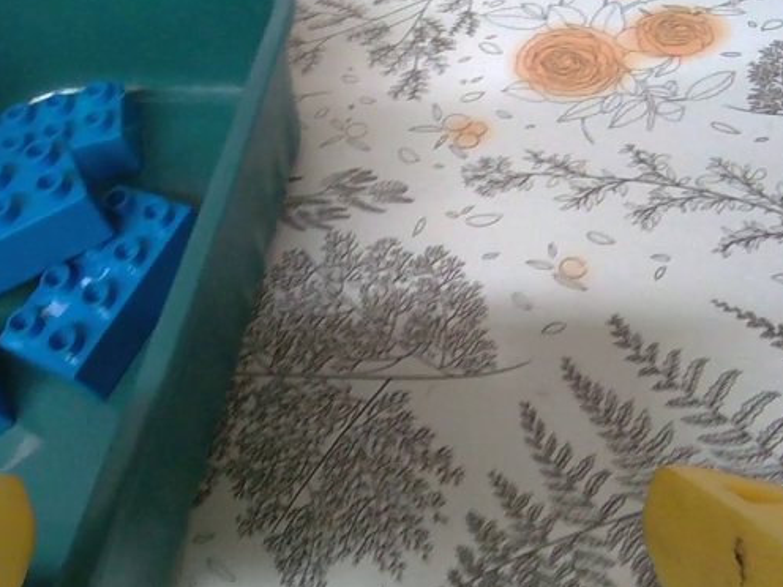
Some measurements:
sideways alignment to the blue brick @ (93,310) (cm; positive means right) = -7.0
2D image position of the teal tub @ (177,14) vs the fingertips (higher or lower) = higher
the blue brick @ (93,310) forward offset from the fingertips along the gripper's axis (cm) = 8.8
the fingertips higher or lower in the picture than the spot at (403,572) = higher
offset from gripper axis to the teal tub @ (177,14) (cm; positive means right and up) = [-5.7, 6.0]
